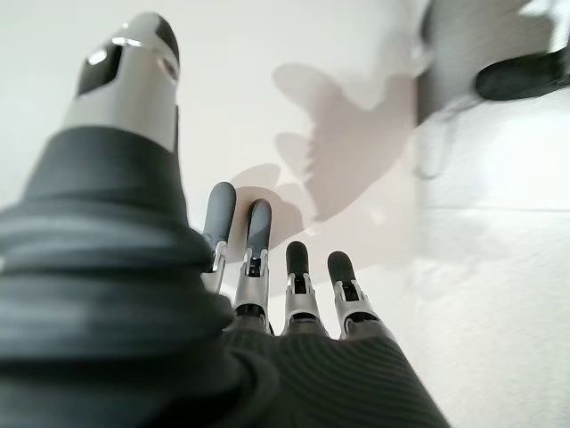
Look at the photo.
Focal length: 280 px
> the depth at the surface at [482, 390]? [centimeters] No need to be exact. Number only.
58
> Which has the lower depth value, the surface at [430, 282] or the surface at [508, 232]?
surface at [508, 232]
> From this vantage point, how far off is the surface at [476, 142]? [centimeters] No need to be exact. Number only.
52
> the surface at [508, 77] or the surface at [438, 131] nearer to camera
surface at [508, 77]
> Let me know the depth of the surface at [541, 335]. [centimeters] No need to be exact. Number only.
51
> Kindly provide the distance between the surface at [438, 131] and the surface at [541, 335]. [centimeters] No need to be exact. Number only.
41
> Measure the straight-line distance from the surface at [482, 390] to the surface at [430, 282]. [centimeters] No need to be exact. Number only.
23
